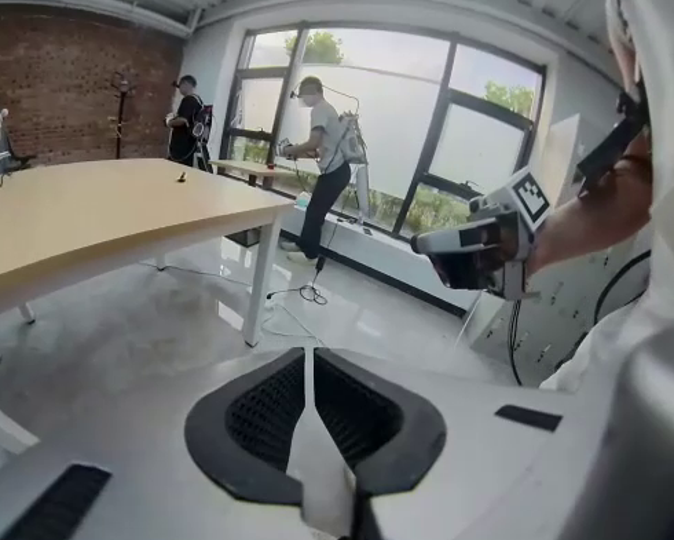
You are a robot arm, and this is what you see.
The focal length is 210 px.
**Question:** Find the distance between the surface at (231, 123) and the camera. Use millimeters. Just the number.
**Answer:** 2089

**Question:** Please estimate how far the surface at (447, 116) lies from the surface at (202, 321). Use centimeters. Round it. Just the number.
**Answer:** 234

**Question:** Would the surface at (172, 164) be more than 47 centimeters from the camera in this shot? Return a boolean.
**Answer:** true

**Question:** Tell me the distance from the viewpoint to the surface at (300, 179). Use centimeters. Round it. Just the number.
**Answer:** 208

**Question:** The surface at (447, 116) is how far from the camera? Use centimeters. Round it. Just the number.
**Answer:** 145

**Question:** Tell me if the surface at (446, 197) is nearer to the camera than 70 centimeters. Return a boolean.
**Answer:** false

